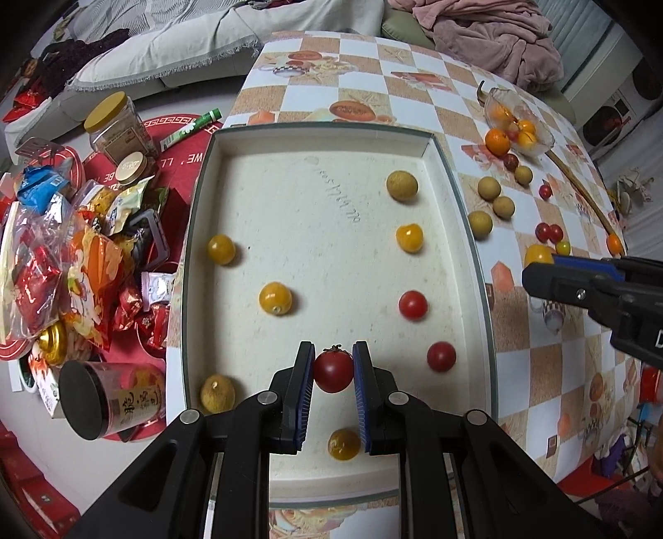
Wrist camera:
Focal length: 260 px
Question: Compute the depth of the red cherry tomato at [334, 370] in camera coordinates.
Answer: 109 mm

Question: In this image, is the white tray at [290, 207] over 100 mm away from the camera?
Answer: yes

Question: How far is point [489, 370] from the red cherry tomato at [334, 370]?
Answer: 125 mm

Question: Measure the straight-line distance from the yellow tomato at [537, 254] to point [163, 404].
Answer: 455 mm

Question: Depth check: which is nearer the camera, the yellow tomato at [537, 254] or point [176, 405]?
Answer: the yellow tomato at [537, 254]

Question: is point [489, 370] further away than 400 mm from cam
Answer: no

